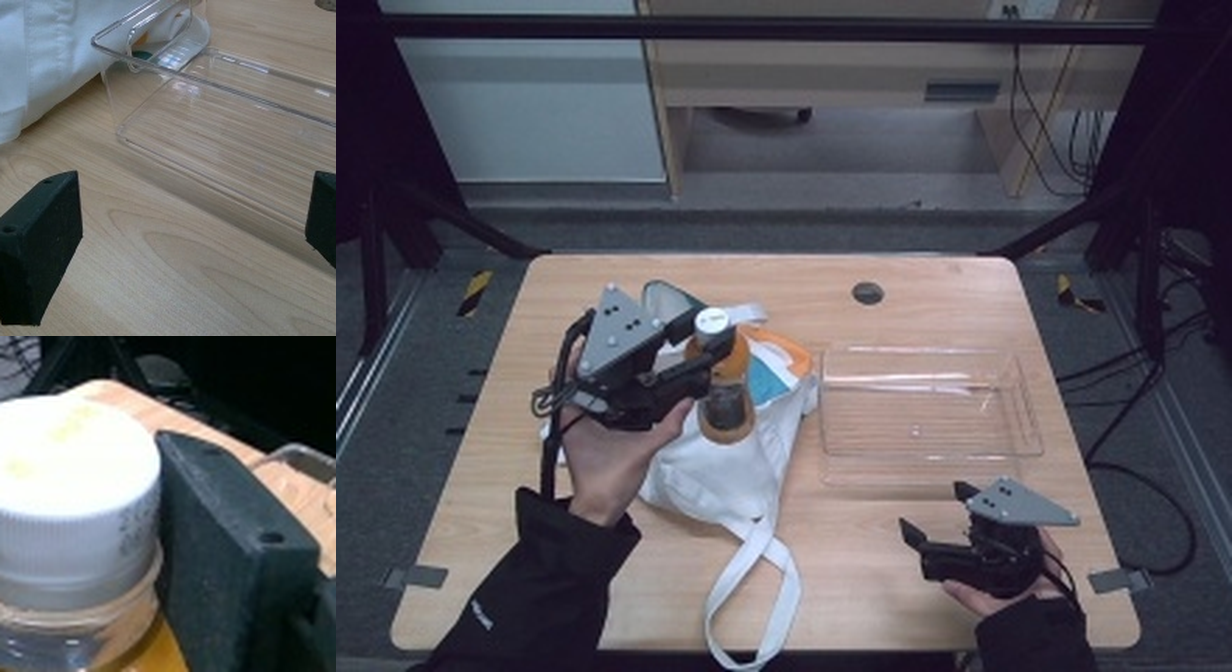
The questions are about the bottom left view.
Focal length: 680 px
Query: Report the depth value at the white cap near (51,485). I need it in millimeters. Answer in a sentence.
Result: The white cap near (51,485) sits 76 mm from the camera.
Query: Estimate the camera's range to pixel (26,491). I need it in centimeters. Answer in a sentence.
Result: Measured from the camera, pixel (26,491) is 7.4 cm away.
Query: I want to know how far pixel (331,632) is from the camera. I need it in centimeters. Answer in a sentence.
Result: Pixel (331,632) sits 7.2 cm from the camera.
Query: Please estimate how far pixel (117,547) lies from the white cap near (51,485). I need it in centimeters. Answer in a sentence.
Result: Measured point to point, pixel (117,547) and the white cap near (51,485) are 1.0 cm apart.
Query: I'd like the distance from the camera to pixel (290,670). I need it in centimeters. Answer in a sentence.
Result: In this image, the depth of pixel (290,670) is roughly 8.0 cm.
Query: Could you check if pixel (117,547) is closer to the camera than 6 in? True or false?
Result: True.
